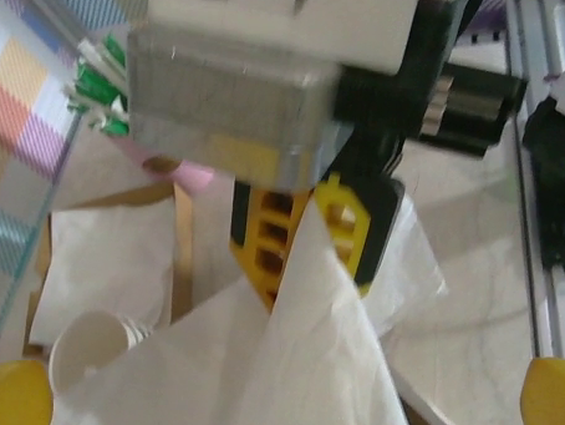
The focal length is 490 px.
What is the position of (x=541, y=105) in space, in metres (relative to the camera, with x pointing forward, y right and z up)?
(0.452, 0.242, 0.100)

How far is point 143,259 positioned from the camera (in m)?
0.656

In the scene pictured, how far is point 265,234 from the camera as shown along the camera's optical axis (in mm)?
168

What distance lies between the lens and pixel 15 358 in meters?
0.693

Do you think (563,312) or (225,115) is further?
(563,312)

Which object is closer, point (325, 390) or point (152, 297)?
point (325, 390)

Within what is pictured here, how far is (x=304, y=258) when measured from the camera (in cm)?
15.1

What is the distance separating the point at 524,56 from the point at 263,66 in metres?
0.690

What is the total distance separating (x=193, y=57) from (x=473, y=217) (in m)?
0.549

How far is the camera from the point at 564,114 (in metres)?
0.438

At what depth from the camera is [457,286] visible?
1.793 ft

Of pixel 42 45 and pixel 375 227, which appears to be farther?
pixel 42 45

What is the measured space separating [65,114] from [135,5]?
23.7cm

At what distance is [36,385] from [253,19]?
0.253ft

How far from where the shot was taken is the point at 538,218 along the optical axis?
1.793 ft

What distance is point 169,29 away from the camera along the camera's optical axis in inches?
3.46

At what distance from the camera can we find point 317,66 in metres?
0.084

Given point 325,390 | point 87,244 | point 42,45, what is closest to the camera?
point 325,390

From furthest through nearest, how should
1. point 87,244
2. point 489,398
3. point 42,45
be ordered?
point 42,45 > point 87,244 > point 489,398

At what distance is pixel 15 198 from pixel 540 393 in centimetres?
84.7

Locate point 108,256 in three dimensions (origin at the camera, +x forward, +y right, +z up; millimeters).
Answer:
(683, -243, -61)

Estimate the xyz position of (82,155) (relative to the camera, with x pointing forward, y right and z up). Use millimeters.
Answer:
(844, -347, 100)

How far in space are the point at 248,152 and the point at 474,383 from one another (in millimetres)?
489
